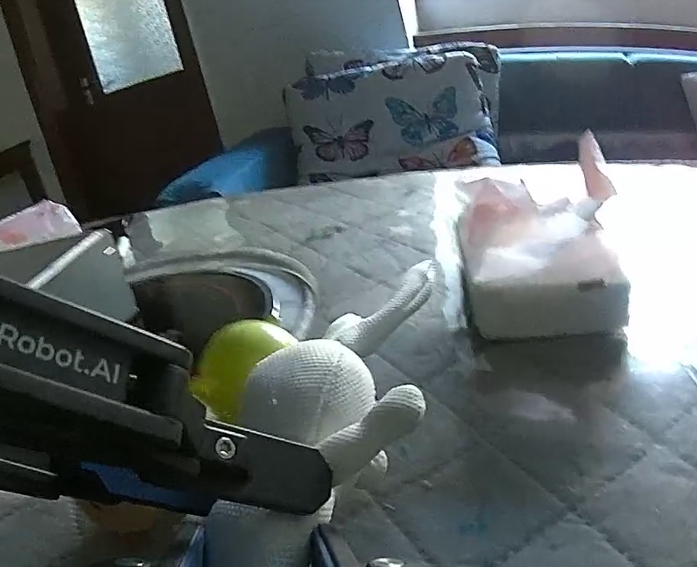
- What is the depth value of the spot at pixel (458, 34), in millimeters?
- About 2251mm.
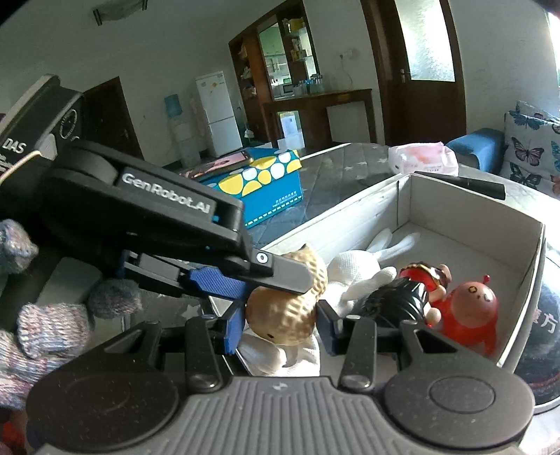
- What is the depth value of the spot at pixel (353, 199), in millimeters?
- About 266mm.
